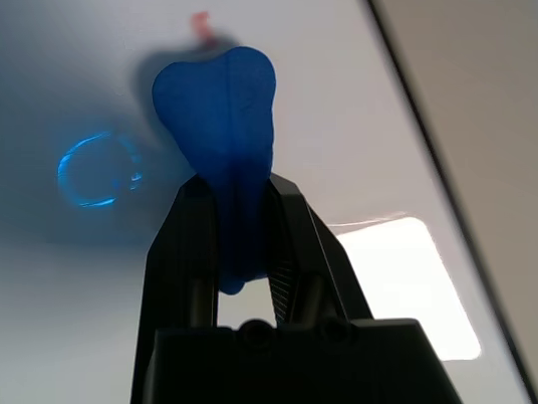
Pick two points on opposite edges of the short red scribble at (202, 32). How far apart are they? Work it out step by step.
True size ≈ 1.3 cm
Opposite edges: (198, 12), (206, 46)
Size in pixels = √((206 − 198)² + (46 − 12)²) = 35 px
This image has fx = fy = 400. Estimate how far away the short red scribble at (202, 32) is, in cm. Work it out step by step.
Depth = focal length × true size ÷ size in pixels = 400 × 1.3 ÷ 35 = 14.9 cm
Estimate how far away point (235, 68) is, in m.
0.12
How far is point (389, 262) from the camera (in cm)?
17.8
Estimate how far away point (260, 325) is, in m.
0.07
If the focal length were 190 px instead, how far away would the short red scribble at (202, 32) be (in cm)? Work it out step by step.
Depth = focal length × true size ÷ size in pixels = 190 × 1.3 ÷ 35 = 7.1 cm
